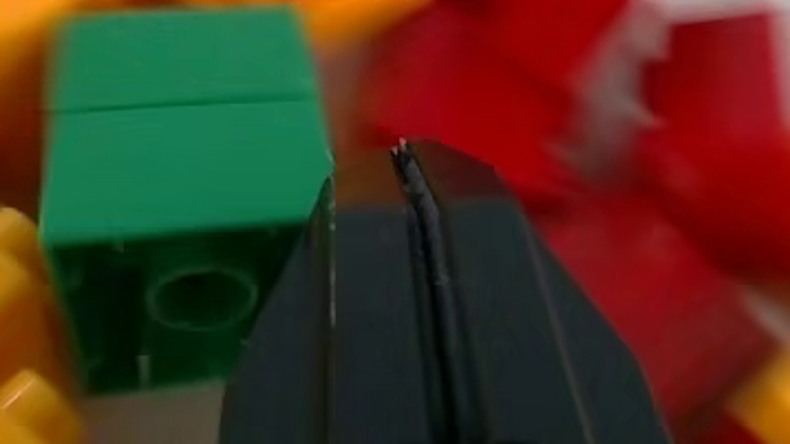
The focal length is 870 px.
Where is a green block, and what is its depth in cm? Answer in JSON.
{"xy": [182, 180], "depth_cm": 9.9}
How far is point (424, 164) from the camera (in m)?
0.083
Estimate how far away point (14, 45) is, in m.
0.115
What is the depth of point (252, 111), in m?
0.107
